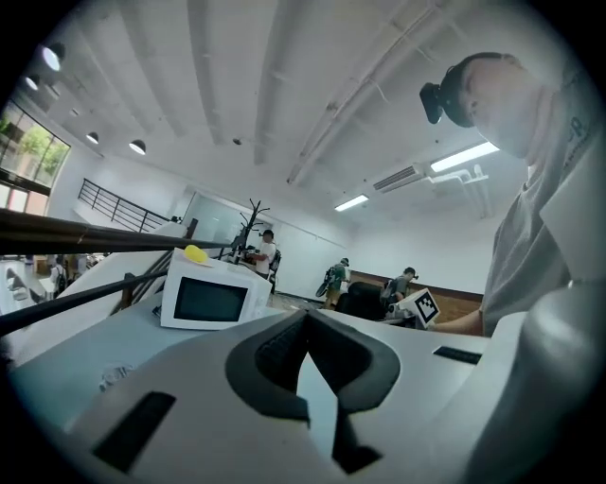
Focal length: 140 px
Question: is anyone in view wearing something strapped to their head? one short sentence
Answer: Yes, the person on the right has a black device strapped to their head.

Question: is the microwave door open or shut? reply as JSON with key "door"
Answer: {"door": "shut"}

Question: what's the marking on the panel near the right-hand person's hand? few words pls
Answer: black and white square fiducial-style pattern

Question: How far from the surface at column 206, row 325 is the white microwave at column 210, row 300 in metres?
Answer: 0.11 m

Question: distance camera the surface at column 225, row 130
[metres]
Answer: 2.93 m

Question: how much deeper in the frame is the surface at column 222, row 215 than the white microwave at column 210, row 300
[metres]
Answer: 4.20 m

